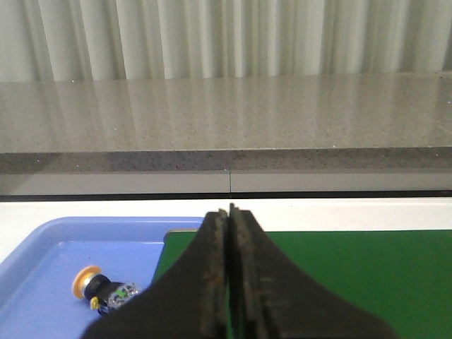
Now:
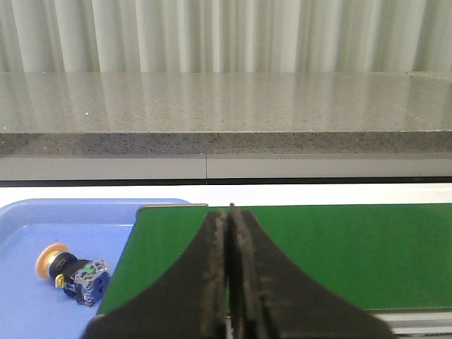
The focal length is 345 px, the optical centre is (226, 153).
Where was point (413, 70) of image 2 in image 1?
[443, 69]
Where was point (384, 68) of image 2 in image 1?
[412, 67]
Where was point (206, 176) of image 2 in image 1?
[230, 189]
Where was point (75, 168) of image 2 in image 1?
[106, 184]
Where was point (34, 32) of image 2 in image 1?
[63, 42]
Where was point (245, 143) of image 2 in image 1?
[268, 159]
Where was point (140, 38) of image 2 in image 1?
[164, 45]
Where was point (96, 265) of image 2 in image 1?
[127, 288]
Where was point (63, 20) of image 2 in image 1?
[90, 30]
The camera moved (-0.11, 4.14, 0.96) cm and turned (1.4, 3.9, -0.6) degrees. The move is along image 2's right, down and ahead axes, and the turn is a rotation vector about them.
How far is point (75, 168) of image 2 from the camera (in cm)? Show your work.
Same point in image 1: (106, 184)
Lens distortion: small
Corrected for the turn = (106, 184) rotated by (-1.4, -3.9, 0.6) degrees = (78, 192)
Parallax in y = 192 - 168 = 24 px
Pixels from centre = 192 - 153 = 39 px
Depth = (focal length * move down - pixels from centre * move ahead) / parallax = (345 * 4.14 - 39 * 0.96) / 24 = (1428.3 - 37.44) / 24 = 1390.86 / 24 = 58.0 cm
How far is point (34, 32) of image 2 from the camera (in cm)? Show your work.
Same point in image 1: (63, 42)
Lens distortion: small
Corrected for the turn = (63, 42) rotated by (-1.4, -3.9, 0.6) degrees = (36, 46)
Parallax in y = 46 - 32 = 14 px
Pixels from centre = 46 - 153 = -107 px
Depth = (focal length * move down - pixels from centre * move ahead) / parallax = (345 * 4.14 - (-107) * 0.96) / 14 = (1428.3 - (-102.72)) / 14 = 1531.02 / 14 = 109.4 cm
